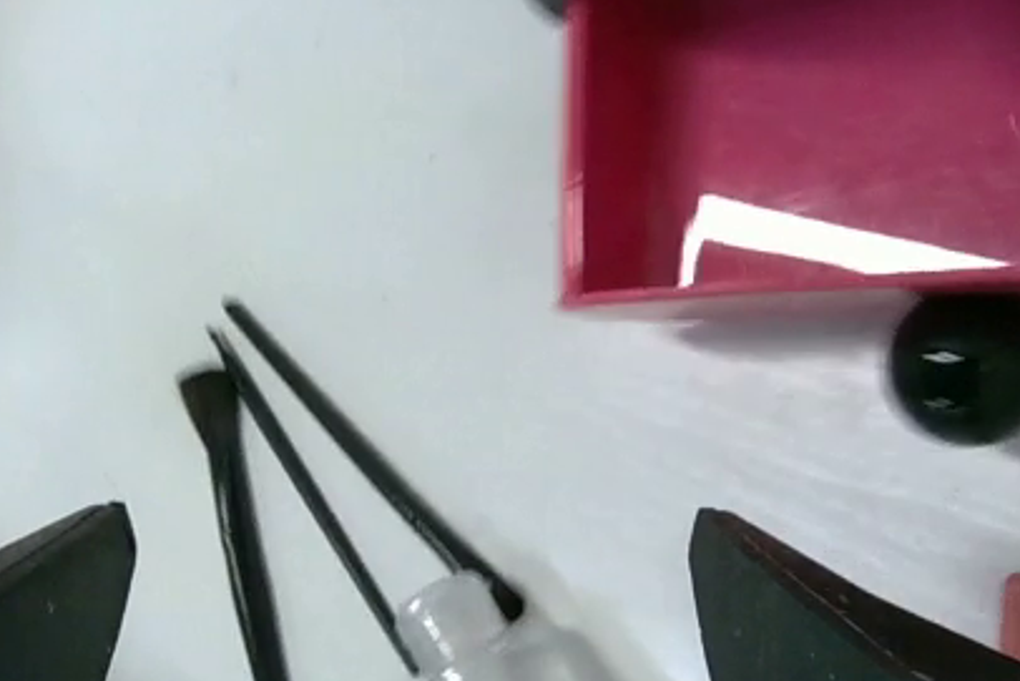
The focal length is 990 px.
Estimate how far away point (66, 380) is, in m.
0.471
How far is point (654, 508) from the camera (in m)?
0.260
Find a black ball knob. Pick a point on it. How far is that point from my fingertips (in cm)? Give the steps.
Where the fingertips would meet: pixel (405, 531), depth ≈ 14.9 cm
Black ball knob: pixel (971, 355), depth ≈ 17.5 cm
Forward = object depth − fingertip depth = 17.5 − 14.9 = 2.6 cm
Right of the fingertips ≈ 10.0 cm
Down from the fingertips ≈ -2.8 cm
Distance = √(forward² + right² + down²) = √(2.6² + 10.0² + (-2.8)²) = 10.7 cm
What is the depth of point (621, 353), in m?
0.269
